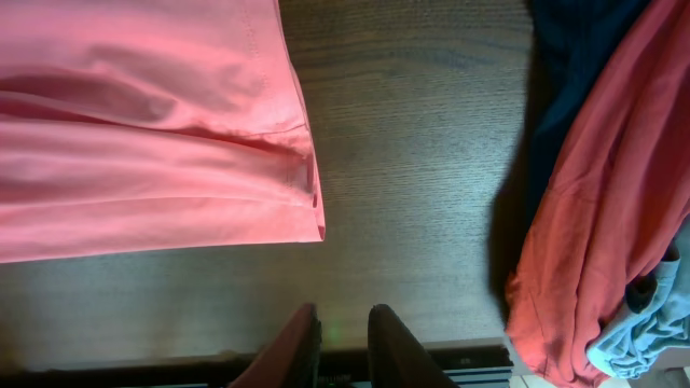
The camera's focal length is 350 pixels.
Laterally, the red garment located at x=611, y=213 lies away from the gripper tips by 18cm to the right.
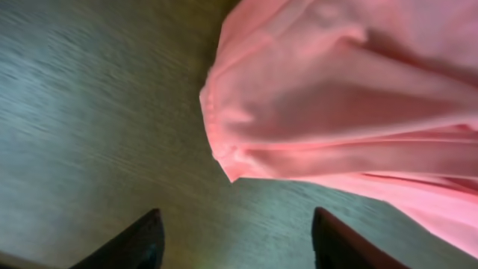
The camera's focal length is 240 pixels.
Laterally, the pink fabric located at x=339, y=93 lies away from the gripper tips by 5cm to the right.
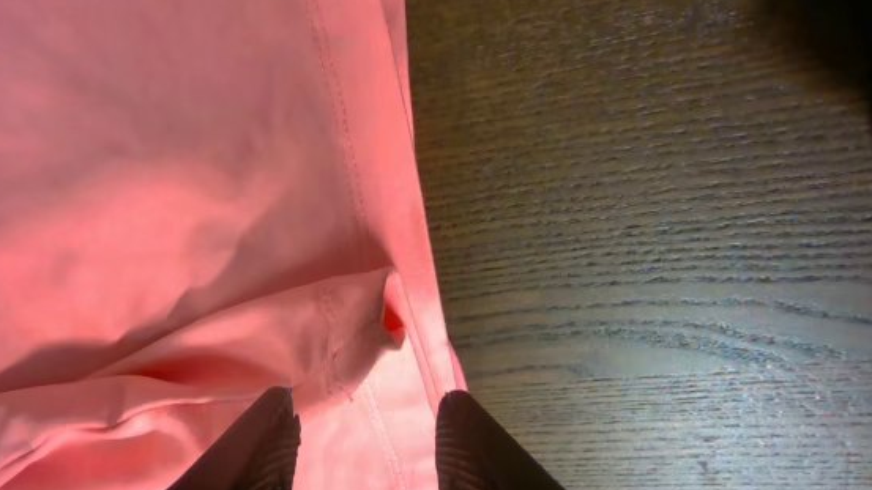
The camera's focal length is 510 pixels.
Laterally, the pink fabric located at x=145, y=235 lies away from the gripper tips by 7cm to the left.
